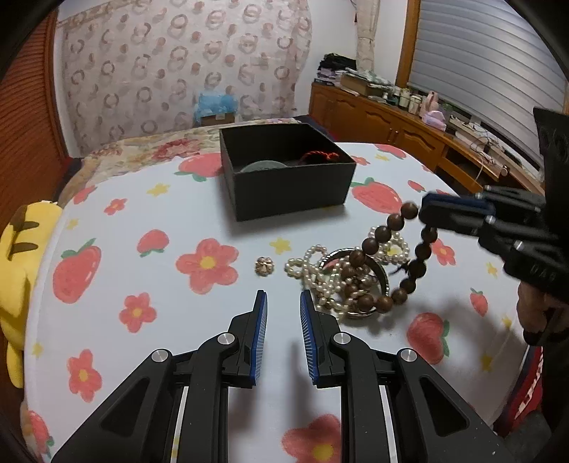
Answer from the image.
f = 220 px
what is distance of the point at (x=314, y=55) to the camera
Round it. 158 centimeters
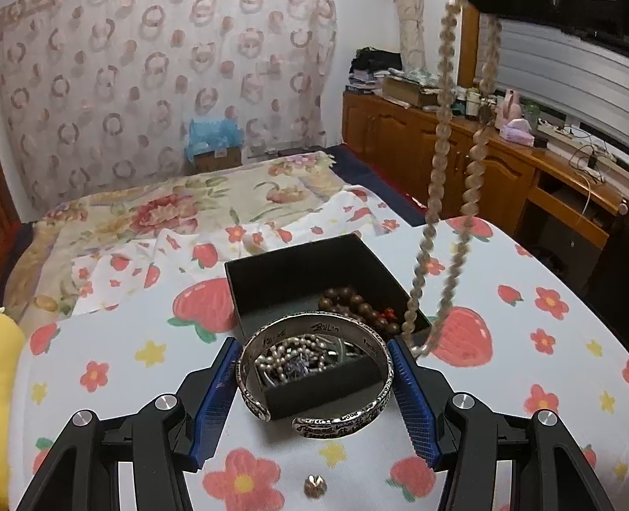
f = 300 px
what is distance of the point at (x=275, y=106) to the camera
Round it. 188 centimeters
